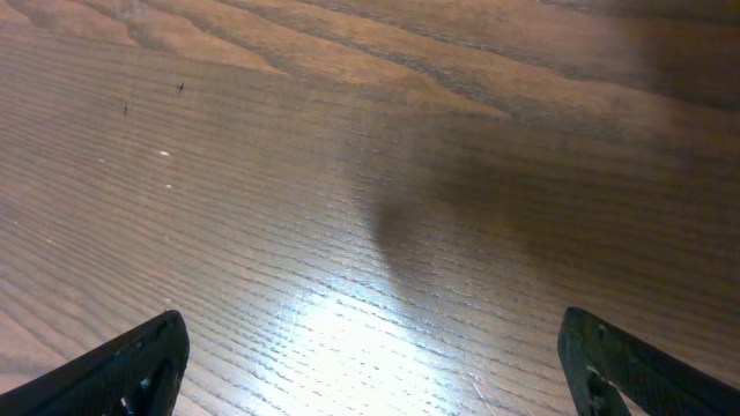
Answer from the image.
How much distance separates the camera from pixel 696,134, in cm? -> Around 13.1 cm
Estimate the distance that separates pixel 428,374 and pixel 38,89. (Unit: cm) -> Around 27.6 cm
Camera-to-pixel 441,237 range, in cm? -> Around 15.4 cm
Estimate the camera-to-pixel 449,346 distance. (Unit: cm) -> Around 15.0 cm
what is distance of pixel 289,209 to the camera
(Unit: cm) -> Around 17.4 cm
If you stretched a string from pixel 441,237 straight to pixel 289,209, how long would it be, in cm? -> Around 7.0 cm
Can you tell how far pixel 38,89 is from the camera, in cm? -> Around 22.8 cm
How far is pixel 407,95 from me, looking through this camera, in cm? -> Around 16.2 cm
